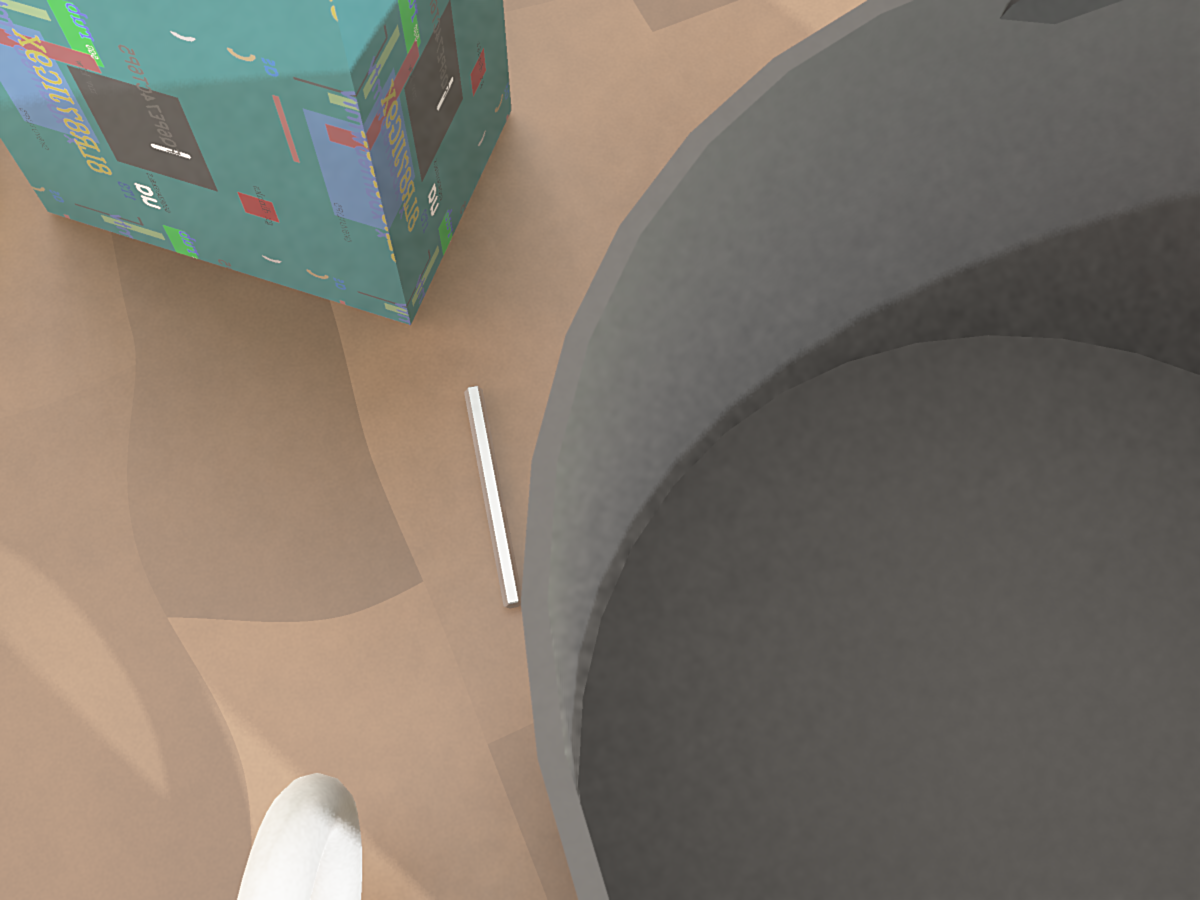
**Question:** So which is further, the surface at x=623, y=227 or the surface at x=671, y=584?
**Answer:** The surface at x=671, y=584

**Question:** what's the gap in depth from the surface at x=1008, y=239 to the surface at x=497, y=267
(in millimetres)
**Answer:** 45mm

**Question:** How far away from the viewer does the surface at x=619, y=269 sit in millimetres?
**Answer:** 164mm

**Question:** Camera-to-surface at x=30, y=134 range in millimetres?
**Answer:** 272mm

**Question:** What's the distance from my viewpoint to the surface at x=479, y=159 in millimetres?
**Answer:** 303mm

